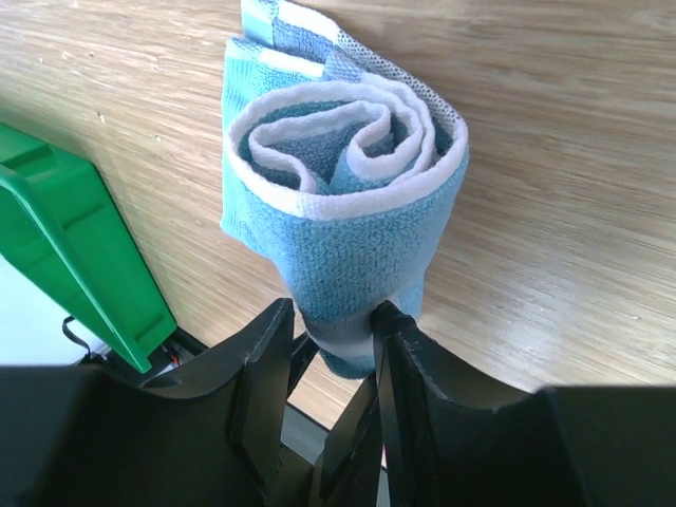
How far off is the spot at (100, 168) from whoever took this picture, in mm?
344 millimeters.

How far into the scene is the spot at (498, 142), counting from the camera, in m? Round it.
0.13 meters.

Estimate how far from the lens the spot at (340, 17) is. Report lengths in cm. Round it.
14 centimeters.

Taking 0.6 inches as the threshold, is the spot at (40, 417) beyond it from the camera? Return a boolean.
True

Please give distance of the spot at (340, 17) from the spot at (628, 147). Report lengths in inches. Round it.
4 inches.

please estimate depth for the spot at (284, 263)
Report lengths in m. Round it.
0.11 meters.

